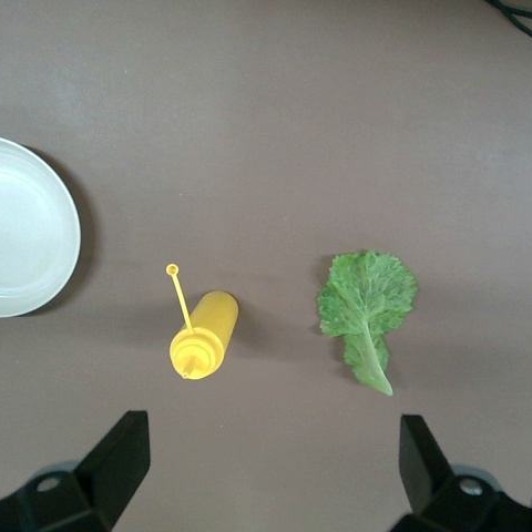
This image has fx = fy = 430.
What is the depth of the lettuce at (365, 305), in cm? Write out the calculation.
Real size ≈ 14.0 cm
Opposite edges: (350, 366), (378, 253)
Apparent size = √((378 - 350)² + (366 - 253)²) = 116 px
Depth = focal length × real size / apparent size = 430 × 14.0 / 116 = 51.9 cm
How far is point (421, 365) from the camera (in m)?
0.544
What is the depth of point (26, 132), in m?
0.467
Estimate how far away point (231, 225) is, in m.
0.498
